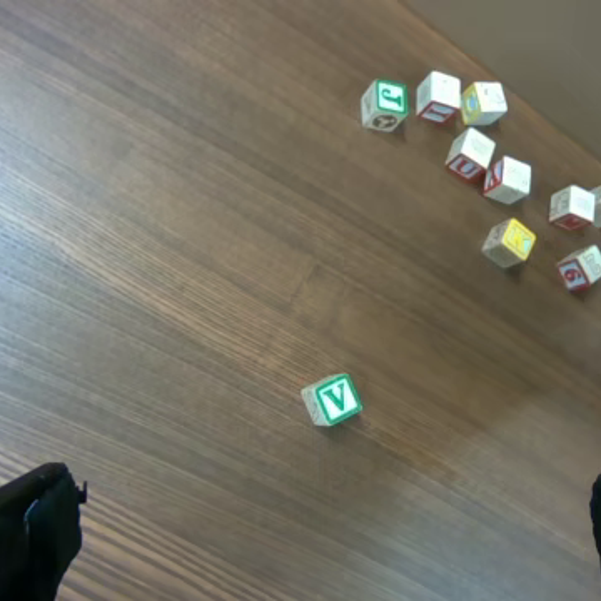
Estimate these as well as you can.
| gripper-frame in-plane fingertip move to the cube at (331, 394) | 1.0 cm left, then 16.1 cm down |
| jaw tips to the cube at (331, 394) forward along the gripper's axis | 25.3 cm |
